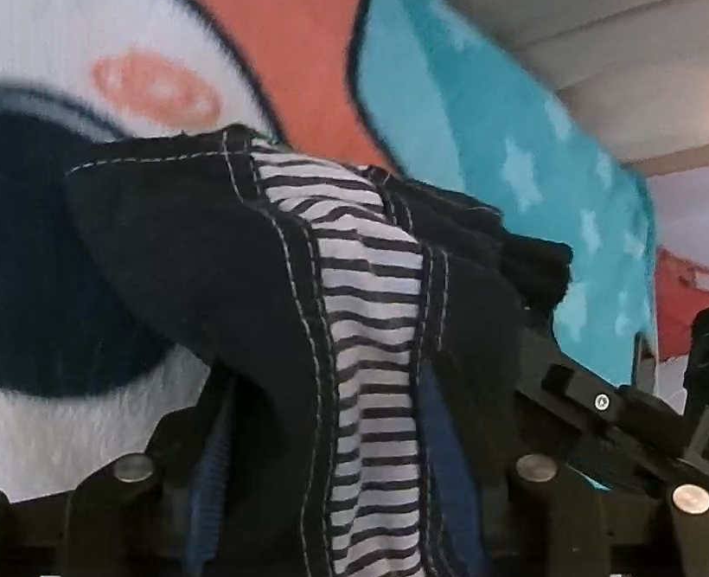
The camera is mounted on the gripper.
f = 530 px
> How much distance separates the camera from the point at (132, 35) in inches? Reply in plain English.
Close to 6.0 in.
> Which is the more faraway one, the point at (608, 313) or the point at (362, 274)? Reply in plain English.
The point at (608, 313) is the farther one.
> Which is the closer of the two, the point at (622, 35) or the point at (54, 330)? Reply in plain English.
The point at (54, 330) is the nearer one.
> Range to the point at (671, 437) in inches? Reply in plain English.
Depth: 5.4 in.
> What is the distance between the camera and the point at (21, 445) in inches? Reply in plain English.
It's about 4.8 in away.
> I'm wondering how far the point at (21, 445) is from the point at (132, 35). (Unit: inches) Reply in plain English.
About 5.3 in apart.
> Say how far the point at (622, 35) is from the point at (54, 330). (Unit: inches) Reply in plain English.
The distance is about 17.0 in.
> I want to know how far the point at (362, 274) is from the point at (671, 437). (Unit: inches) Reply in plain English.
It's about 4.2 in.
